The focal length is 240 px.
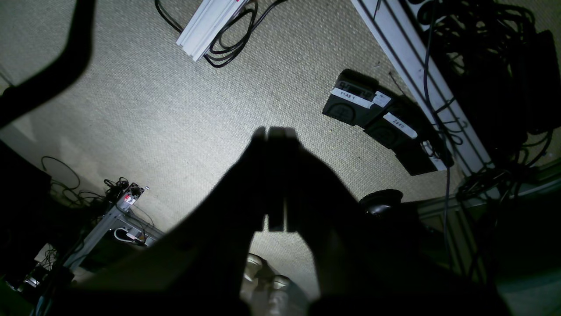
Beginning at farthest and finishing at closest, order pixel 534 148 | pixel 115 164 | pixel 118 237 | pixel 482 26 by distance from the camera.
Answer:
pixel 118 237 > pixel 115 164 > pixel 534 148 > pixel 482 26

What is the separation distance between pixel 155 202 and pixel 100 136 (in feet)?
1.340

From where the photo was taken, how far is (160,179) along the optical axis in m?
1.058

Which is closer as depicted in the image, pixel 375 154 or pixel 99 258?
pixel 375 154

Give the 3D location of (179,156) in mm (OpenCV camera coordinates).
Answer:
(-384, -9, 912)

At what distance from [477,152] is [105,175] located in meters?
1.436

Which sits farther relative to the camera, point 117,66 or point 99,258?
point 99,258

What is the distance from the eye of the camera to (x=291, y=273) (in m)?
1.296

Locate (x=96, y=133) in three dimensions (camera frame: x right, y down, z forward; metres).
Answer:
(-0.733, -0.100, 0.948)

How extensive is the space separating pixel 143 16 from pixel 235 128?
36.1cm

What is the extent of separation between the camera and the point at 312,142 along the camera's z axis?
0.712 metres

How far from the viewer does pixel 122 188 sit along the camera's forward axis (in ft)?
3.952

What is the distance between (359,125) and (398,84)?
128mm

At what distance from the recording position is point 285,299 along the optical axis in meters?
1.321

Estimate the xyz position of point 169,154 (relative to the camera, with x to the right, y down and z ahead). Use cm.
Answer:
(-42.6, -1.6, 91.8)

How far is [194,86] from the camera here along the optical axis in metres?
0.681

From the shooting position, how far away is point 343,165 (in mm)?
742

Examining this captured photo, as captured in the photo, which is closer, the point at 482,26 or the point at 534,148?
the point at 482,26

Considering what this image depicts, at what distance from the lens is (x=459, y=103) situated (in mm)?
492

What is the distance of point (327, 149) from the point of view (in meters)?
0.714

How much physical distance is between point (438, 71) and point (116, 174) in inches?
50.51

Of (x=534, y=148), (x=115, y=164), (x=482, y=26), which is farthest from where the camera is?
(x=115, y=164)

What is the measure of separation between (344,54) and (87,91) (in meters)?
0.835
